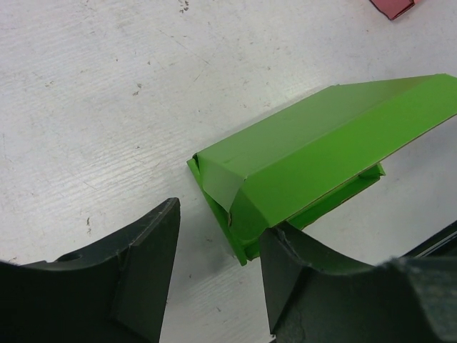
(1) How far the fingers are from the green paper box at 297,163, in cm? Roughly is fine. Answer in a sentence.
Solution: The green paper box at 297,163 sits 5 cm from the gripper's fingertips.
